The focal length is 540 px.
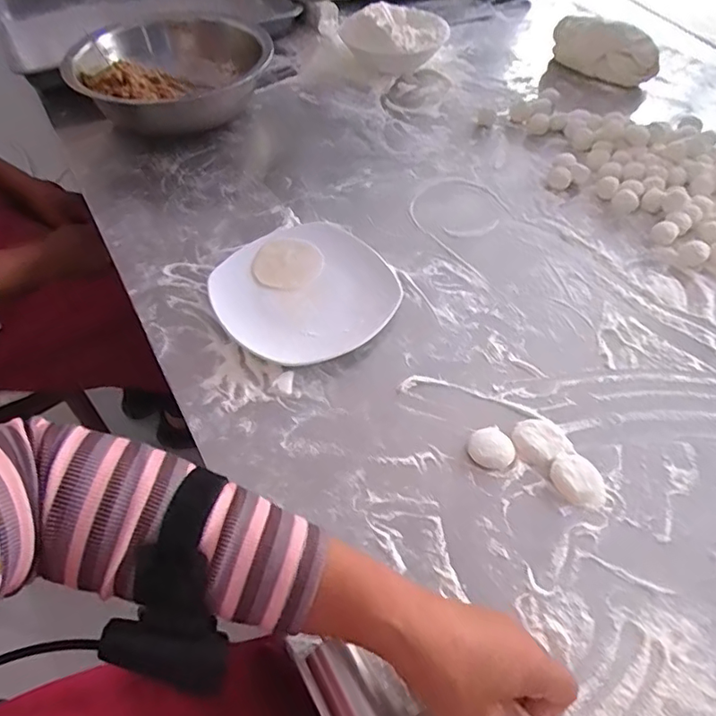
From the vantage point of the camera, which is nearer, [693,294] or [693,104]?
[693,294]

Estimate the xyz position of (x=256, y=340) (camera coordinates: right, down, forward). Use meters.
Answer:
(-0.099, -0.017, 0.521)

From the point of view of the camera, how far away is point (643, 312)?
1.861 feet

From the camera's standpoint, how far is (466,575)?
406mm

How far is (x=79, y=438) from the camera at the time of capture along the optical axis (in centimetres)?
29.5

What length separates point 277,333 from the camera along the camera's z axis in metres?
0.53

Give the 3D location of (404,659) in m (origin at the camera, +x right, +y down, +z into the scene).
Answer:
(0.023, 0.155, 0.284)

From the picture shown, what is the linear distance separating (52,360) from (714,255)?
0.80m

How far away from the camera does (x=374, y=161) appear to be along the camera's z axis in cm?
71.7

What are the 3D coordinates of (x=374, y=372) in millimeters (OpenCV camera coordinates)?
(15, 14, 516)

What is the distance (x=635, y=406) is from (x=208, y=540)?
1.285 ft

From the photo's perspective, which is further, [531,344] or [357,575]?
[531,344]

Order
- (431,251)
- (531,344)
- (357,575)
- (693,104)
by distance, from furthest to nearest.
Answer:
(693,104) > (431,251) > (531,344) > (357,575)

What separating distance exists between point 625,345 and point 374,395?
0.25 metres

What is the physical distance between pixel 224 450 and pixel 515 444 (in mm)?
249

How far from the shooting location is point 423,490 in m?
0.44

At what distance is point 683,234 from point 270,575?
601 millimetres

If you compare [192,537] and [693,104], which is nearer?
[192,537]

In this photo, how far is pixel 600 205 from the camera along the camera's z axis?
26.18 inches

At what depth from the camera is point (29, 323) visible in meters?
0.65

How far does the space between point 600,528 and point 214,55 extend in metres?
0.81

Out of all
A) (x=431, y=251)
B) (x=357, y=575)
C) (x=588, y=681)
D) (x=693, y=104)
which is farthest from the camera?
(x=693, y=104)

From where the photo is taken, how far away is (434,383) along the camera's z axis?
0.51 m
